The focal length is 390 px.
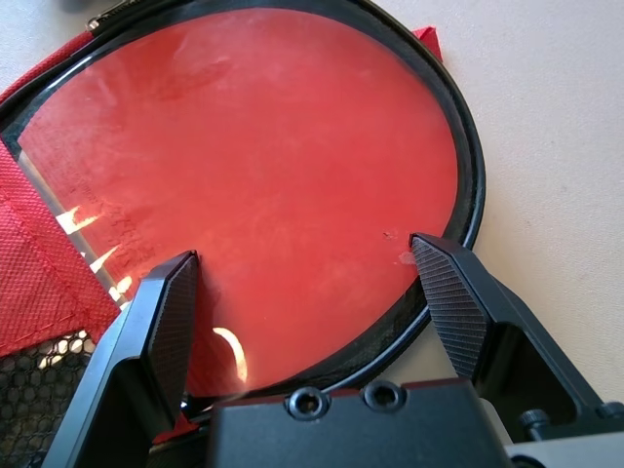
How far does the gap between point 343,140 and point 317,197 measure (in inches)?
1.00

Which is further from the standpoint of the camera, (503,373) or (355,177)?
(355,177)

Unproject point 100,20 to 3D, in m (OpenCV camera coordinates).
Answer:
(-0.083, -0.086, 0.154)

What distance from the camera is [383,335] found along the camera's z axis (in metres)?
0.121

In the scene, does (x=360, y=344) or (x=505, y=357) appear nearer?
(x=505, y=357)

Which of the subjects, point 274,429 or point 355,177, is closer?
point 274,429

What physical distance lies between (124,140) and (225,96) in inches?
1.60

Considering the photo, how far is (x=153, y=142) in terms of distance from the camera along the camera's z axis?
13.8 cm

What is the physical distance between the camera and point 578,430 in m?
0.060

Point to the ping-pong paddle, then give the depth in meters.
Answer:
(262, 166), 0.137 meters

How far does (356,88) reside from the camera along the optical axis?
150mm

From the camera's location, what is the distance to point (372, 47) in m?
0.158

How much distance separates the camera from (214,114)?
0.143m

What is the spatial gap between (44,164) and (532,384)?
156 mm

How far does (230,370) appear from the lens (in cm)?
11.3

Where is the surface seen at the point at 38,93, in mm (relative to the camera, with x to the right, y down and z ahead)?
(-101, -53, 143)

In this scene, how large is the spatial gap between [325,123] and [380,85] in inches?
1.14

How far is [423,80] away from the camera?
0.154m
